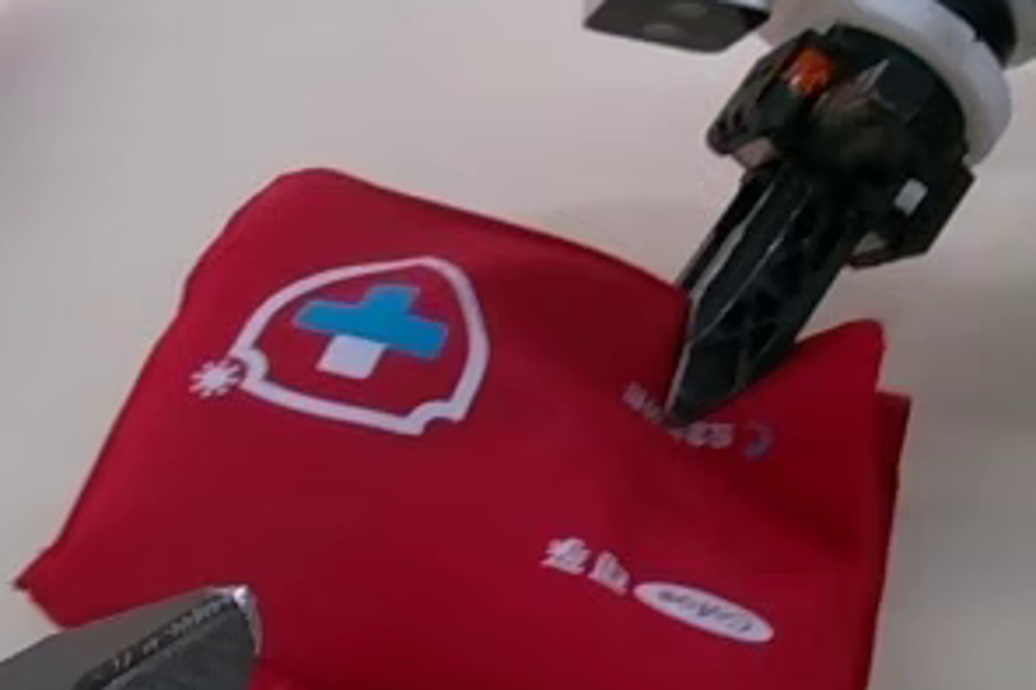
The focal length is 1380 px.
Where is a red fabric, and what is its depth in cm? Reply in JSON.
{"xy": [460, 681], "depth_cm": 28.5}
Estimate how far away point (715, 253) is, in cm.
35.9
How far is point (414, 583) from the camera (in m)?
0.29
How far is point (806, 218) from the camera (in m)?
0.34
